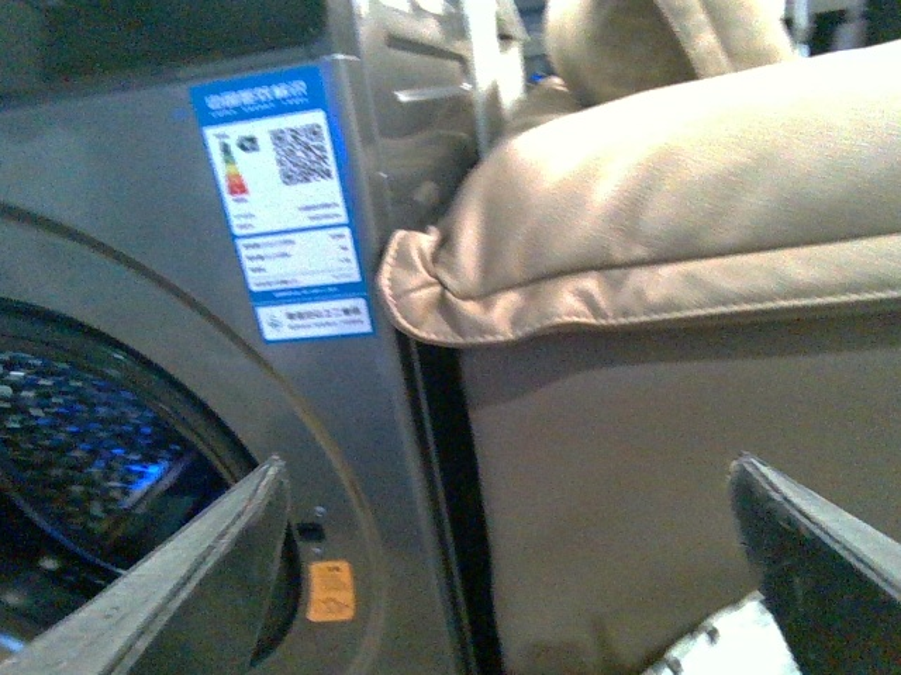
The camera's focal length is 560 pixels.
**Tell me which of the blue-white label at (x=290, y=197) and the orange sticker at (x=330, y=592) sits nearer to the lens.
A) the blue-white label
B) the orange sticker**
A)

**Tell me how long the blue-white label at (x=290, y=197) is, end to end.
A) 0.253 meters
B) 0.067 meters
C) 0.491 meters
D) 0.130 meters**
D)

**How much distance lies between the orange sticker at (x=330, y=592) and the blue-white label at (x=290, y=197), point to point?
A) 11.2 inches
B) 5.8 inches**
A)

